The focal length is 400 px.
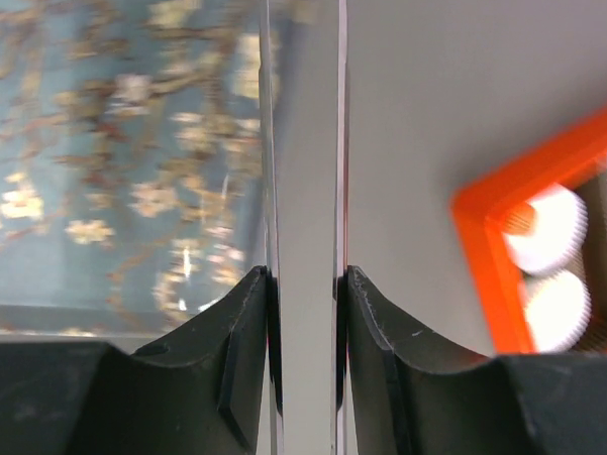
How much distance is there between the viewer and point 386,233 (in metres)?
0.31

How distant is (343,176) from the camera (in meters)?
0.29

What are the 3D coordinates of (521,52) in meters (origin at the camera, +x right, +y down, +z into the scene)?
(0.165, -0.132, 0.294)

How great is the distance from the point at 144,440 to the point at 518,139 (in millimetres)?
353

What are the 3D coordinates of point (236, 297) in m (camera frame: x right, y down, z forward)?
(-0.018, 0.019, 0.108)

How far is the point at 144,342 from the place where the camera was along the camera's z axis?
0.940 ft

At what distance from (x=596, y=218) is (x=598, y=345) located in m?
0.13

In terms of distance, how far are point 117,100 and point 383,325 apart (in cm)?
21.3

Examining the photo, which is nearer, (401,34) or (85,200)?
(85,200)

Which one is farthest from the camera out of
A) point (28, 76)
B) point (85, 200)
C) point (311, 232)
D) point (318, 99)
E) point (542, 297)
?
point (542, 297)

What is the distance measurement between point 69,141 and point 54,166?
18 millimetres

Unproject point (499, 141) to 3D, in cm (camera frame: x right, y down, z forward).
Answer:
(15.7, -6.9, 31.3)

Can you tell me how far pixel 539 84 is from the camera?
1.007 feet

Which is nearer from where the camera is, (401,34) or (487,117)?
(401,34)

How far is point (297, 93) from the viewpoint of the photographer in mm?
260

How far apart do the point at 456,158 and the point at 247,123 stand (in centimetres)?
16.5

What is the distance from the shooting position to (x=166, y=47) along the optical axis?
0.23m

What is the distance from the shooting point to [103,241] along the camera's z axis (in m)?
0.25

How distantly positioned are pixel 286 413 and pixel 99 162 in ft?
0.83

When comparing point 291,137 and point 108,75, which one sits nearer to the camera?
point 108,75

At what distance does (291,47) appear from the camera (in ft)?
0.82

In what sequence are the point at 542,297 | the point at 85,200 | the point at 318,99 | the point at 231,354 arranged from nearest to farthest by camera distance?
the point at 231,354 → the point at 85,200 → the point at 318,99 → the point at 542,297

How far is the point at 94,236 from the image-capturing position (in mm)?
251
